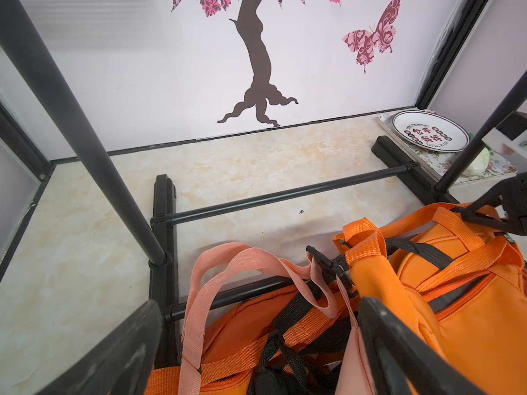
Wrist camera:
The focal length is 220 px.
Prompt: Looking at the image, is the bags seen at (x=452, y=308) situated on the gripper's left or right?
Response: Right.

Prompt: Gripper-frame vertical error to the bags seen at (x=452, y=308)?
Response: 170 mm down.

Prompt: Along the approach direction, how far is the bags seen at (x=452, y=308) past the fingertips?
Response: ~128 mm.

